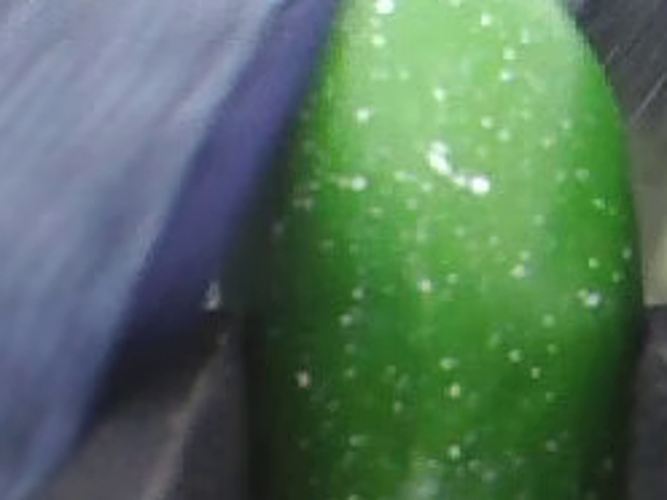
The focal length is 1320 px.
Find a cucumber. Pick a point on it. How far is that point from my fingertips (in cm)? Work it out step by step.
Where the fingertips would meet: at (432, 399), depth ≈ 12.1 cm
Cucumber: at (442, 291), depth ≈ 10.4 cm
Ahead = object depth - fingertip depth = 10.4 - 12.1 = -1.7 cm
Right of the fingertips ≈ 0.1 cm
Down from the fingertips ≈ -1.2 cm
Straight-line distance = √(ahead² + right² + down²) = √((-1.7)² + 0.1² + (-1.2)²) = 2.1 cm
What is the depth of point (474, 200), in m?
0.106
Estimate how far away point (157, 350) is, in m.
0.105
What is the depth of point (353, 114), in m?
0.108
